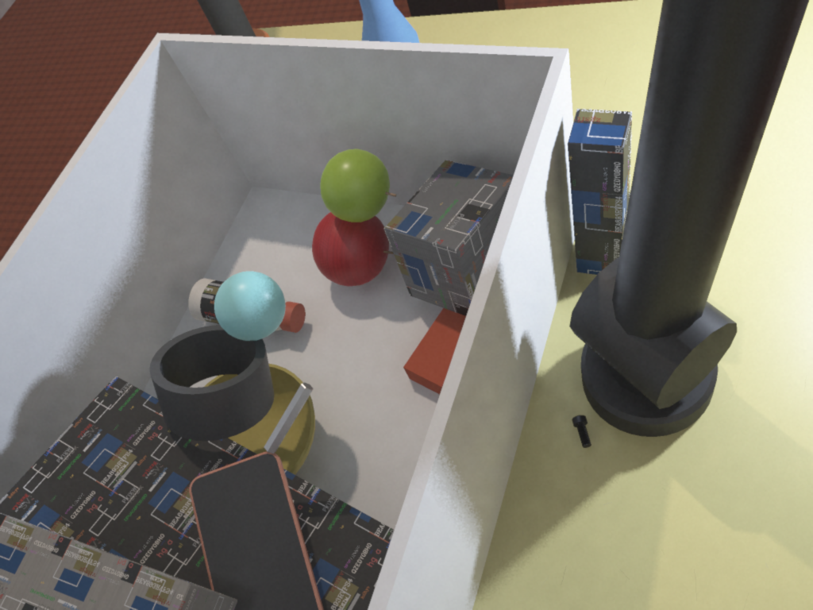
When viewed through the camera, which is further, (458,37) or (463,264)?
(458,37)

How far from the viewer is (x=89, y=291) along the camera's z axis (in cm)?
67.4

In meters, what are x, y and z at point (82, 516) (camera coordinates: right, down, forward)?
(-0.247, 0.161, 0.560)

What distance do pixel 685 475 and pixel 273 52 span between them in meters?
0.511

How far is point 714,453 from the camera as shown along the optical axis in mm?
600

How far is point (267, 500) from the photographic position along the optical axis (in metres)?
0.527

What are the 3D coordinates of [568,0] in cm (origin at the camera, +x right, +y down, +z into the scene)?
(46.8, -88.2, 212.7)

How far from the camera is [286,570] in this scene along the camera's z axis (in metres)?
0.508

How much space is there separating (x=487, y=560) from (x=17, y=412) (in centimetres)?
41.4

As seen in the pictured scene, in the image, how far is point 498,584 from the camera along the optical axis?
0.587 meters

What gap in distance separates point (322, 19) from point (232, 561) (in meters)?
2.149

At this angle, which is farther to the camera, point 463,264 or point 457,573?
point 463,264

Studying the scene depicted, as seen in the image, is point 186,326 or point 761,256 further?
point 186,326

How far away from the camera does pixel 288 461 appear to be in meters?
0.678

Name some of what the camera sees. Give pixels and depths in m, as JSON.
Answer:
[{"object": "box", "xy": [599, 185], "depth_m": 0.599}]

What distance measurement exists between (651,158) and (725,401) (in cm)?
29.4

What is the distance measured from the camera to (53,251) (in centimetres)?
63.0

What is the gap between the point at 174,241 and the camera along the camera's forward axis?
0.771 m
